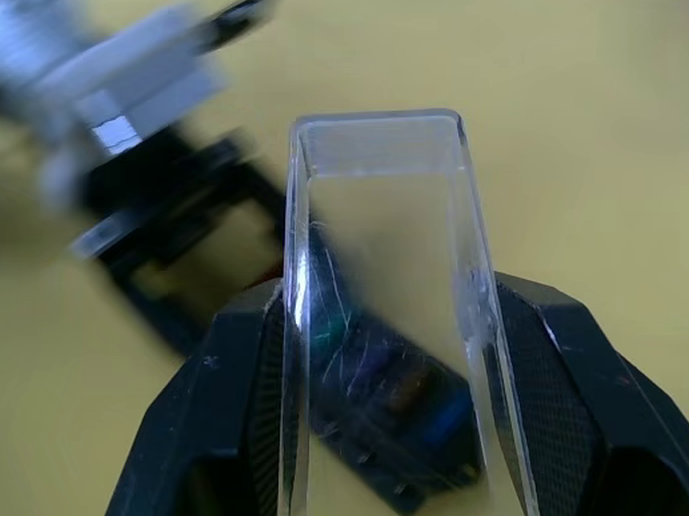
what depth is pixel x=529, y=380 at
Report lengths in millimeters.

75 millimetres.

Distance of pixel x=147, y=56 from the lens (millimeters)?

147 millimetres.

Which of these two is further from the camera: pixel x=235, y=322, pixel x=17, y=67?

Pixel x=17, y=67.

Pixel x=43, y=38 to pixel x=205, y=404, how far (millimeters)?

195 millimetres.

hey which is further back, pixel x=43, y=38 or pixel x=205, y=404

Pixel x=43, y=38.

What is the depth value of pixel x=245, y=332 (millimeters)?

72 millimetres.

